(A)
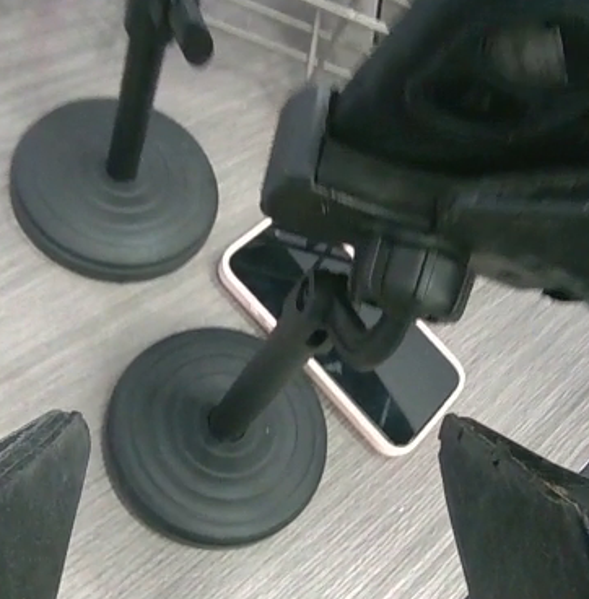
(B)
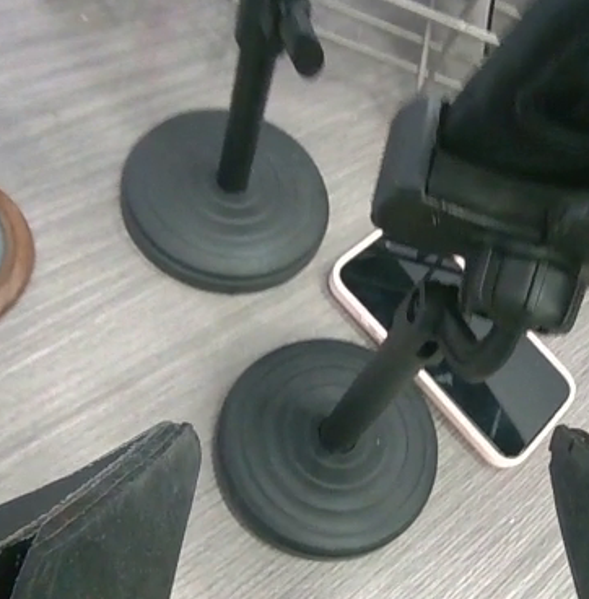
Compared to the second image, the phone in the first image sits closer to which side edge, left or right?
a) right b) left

b) left

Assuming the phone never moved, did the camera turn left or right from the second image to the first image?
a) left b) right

b) right

